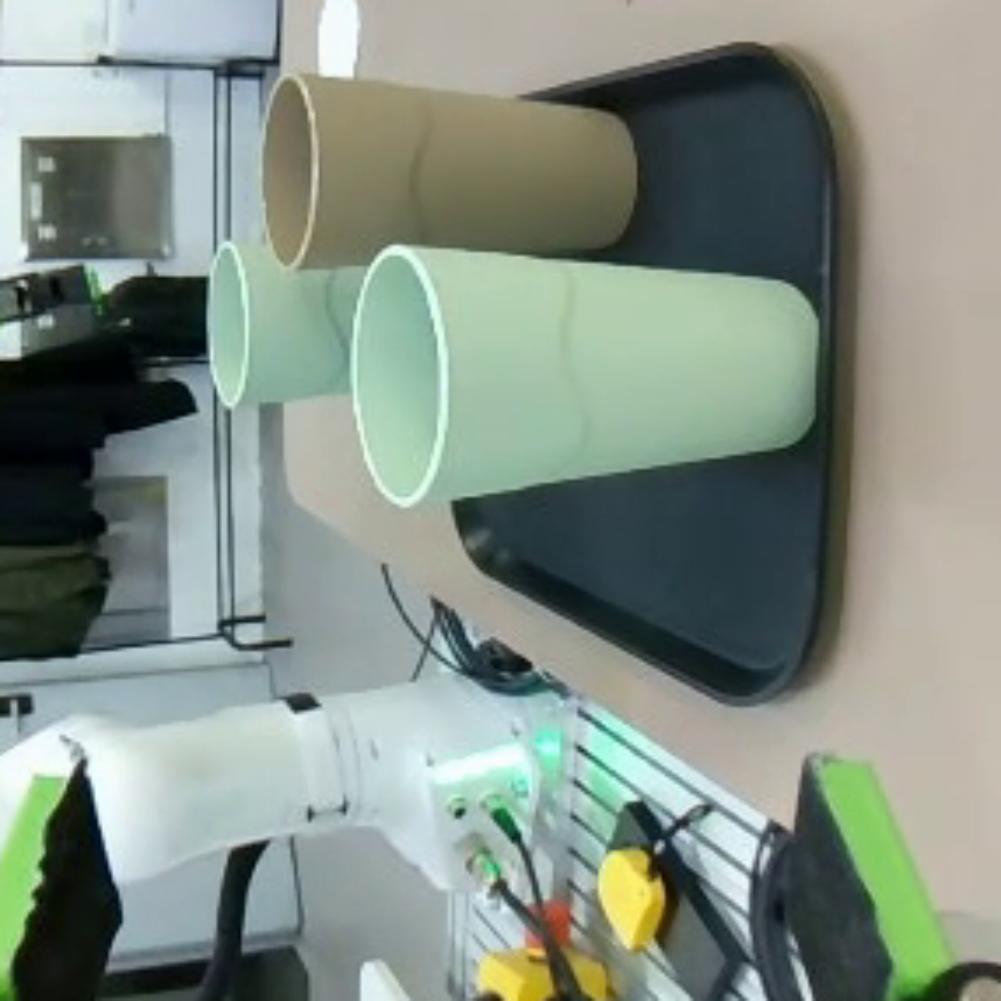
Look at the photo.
To place the tray at [694, 568] at the pale mint green cup at [505, 369], the robot would have to move it horizontally to the left in the image.
If the tray at [694, 568] were picked up and set down at the brown cup at [376, 166], it would have traveled across the image to the left.
Along the image's vertical axis, the tray at [694, 568] is displaced from the pale mint green cup at [505, 369] in this direction: down.
